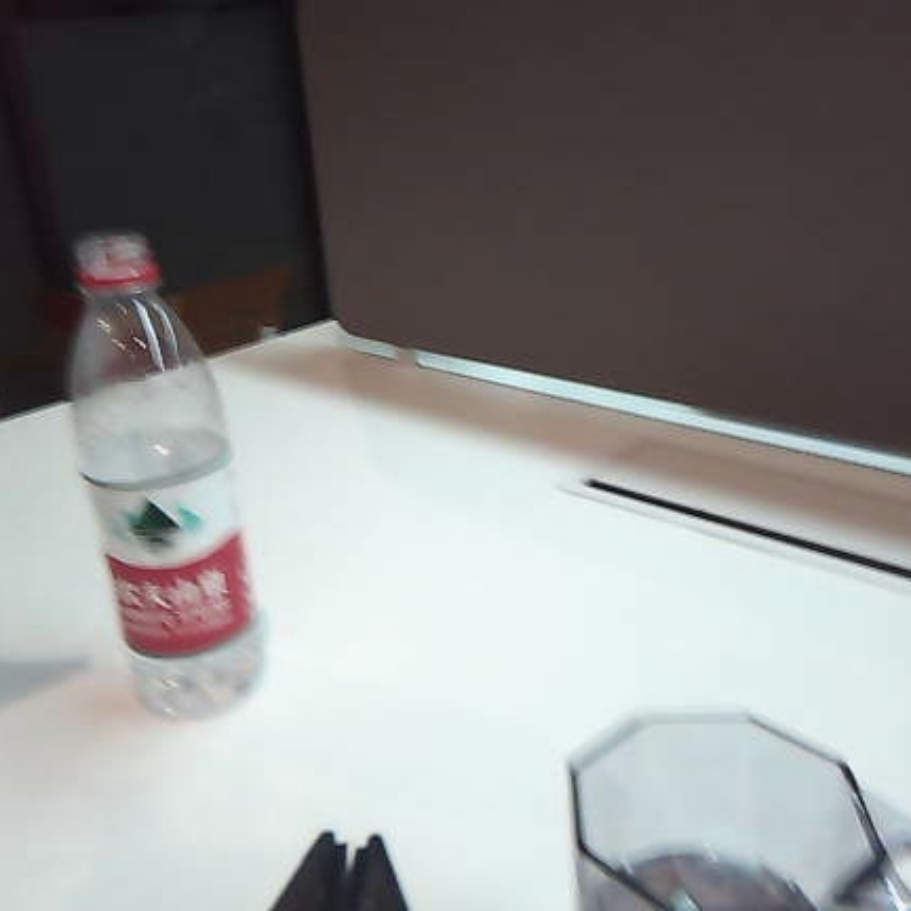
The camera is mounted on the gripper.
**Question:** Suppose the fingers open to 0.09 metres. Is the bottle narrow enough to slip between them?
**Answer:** Yes.

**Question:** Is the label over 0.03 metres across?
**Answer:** Yes.

